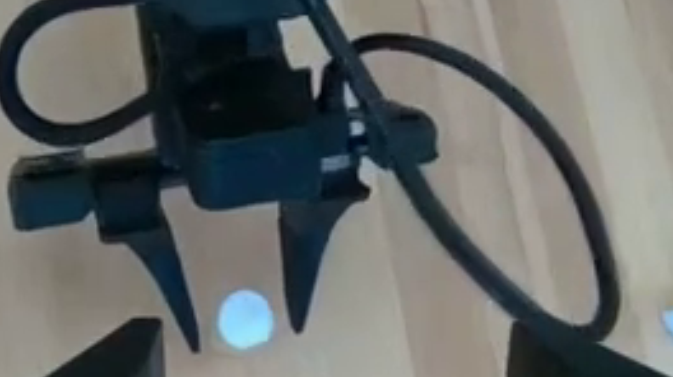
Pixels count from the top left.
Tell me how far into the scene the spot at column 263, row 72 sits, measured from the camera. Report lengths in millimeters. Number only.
309
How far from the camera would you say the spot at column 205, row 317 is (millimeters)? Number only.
437
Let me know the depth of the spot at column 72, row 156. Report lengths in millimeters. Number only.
337
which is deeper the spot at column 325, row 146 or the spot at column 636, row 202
spot at column 636, row 202
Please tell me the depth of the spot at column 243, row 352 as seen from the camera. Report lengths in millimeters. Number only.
437
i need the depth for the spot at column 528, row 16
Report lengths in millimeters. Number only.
546
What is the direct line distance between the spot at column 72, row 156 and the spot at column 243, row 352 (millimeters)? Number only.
155
